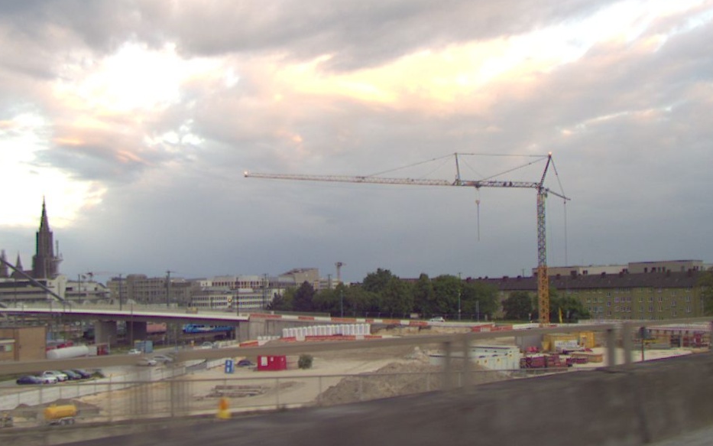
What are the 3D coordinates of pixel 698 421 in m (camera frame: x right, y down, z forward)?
(3.06, 1.75, 7.30)

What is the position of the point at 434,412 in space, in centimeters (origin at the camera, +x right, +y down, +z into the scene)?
(242, 587, 2467)

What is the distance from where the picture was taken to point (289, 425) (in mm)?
19775

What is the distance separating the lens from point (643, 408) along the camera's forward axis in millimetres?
6581

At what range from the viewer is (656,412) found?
674cm

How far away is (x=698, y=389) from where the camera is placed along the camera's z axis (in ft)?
24.3

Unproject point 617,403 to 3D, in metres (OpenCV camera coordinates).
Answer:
(2.03, 1.39, 6.29)

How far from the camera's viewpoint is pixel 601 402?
6.10 m

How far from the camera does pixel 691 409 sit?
7.20 meters

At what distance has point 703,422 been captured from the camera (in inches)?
290

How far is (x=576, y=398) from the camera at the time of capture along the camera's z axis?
19.2 feet

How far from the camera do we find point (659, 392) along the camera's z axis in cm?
688
